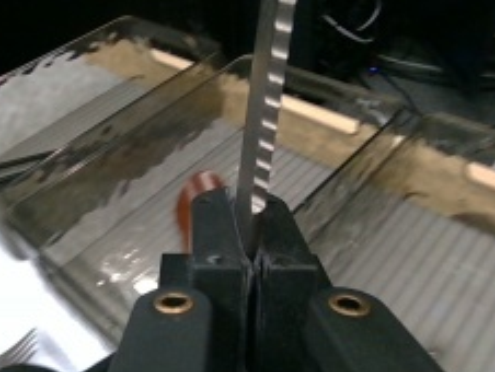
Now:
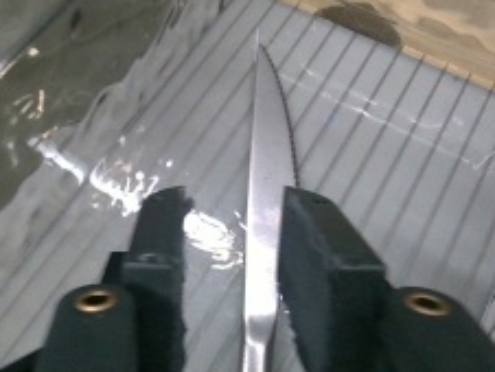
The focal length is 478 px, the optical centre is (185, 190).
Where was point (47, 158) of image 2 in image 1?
hidden
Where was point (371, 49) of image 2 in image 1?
[491, 242]
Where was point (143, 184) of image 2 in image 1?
hidden
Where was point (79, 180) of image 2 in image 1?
hidden
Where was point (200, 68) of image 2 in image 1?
[379, 245]
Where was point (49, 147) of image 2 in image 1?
hidden
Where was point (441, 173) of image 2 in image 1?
out of view
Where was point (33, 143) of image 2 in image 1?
hidden
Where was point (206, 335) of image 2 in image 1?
out of view
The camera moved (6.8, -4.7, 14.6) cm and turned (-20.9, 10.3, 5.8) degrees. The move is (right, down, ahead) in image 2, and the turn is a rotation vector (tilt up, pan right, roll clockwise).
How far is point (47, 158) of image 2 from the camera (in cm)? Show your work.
In image 1: hidden, so can't triangulate
Depth by eye: about 17.2 cm
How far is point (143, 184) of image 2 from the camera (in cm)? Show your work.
In image 1: hidden, so can't triangulate
Depth by eye: about 18.8 cm
